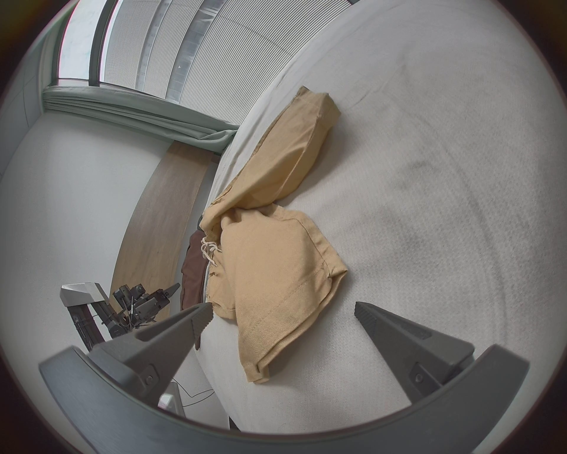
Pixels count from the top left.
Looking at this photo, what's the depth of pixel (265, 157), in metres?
0.243 metres.
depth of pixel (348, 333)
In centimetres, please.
8.5 centimetres.
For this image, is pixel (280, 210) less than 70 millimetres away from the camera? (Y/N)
N.
